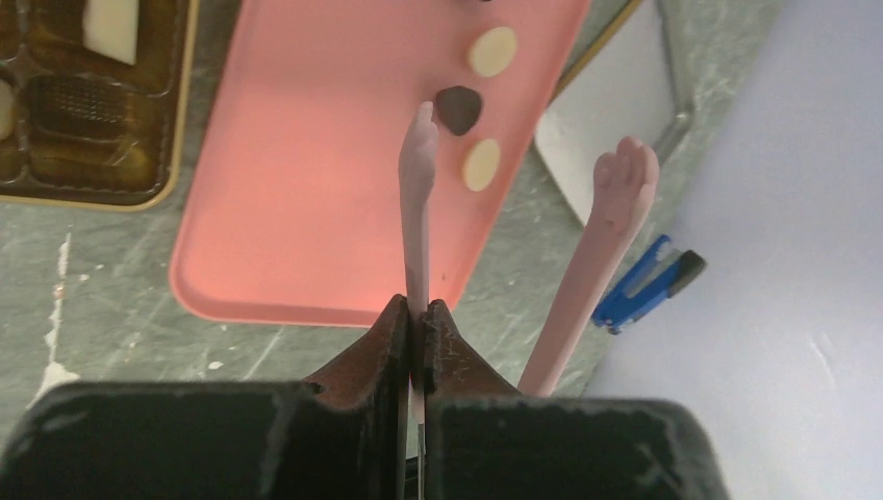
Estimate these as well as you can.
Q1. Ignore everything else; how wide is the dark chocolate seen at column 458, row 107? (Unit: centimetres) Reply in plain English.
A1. The physical width of the dark chocolate seen at column 458, row 107 comes out to 3.2 centimetres.

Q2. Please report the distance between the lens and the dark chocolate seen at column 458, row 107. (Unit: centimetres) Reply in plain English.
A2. The distance from the camera to the dark chocolate seen at column 458, row 107 is 29.8 centimetres.

